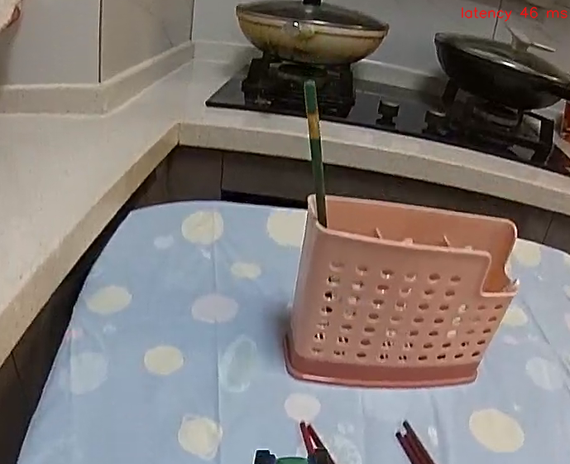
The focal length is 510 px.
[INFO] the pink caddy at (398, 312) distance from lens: 15.4 in.
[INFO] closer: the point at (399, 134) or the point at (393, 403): The point at (393, 403).
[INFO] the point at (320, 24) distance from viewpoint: 35.9 in.
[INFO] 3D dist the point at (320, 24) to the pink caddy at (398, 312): 27.4 in.
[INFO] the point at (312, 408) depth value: 15.5 in.
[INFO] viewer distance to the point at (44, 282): 17.1 in.
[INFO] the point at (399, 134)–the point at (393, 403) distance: 23.5 in.
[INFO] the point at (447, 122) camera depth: 40.3 in.
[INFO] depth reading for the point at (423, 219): 16.6 in.
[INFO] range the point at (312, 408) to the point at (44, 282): 10.6 in.
